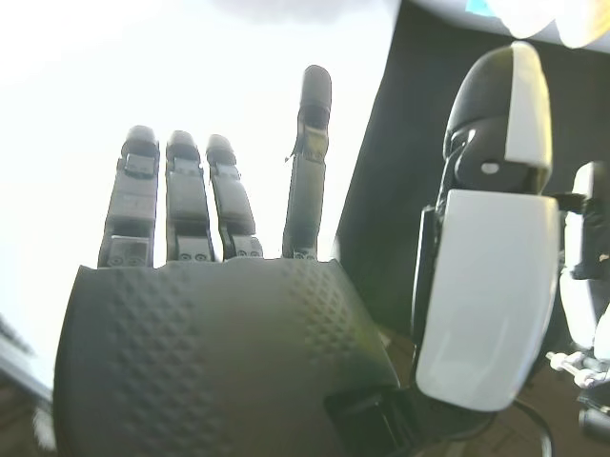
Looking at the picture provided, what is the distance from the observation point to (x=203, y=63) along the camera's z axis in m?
0.31

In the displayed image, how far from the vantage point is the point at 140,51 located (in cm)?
27.2

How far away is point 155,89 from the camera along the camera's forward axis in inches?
11.46

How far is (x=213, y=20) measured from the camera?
297mm

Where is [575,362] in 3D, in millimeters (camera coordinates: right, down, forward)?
(289, 135, 312)

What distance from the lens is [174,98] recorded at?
11.96 inches

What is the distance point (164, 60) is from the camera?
285 millimetres

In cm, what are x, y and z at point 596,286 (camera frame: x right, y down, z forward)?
(26.9, 4.6, 26.9)

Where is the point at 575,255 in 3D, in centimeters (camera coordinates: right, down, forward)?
(25.8, 1.8, 28.1)

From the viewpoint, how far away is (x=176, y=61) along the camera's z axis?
29.1cm

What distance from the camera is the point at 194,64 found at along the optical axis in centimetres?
30.3

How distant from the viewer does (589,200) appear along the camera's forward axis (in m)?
0.27
